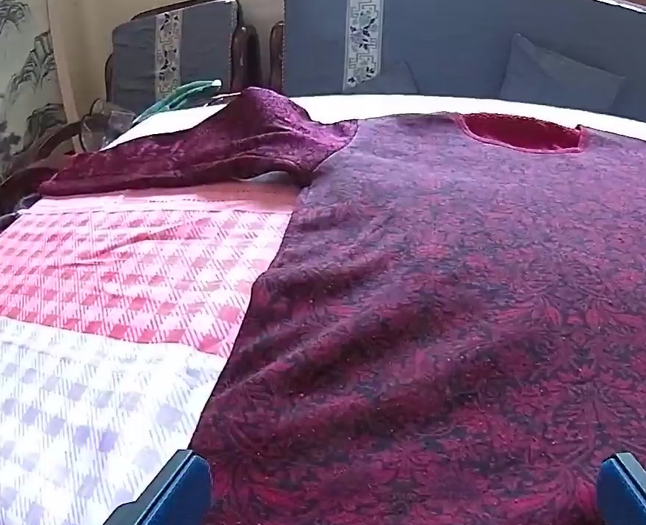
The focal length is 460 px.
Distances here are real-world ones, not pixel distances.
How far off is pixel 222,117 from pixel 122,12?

~1.627 metres

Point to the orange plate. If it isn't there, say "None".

None

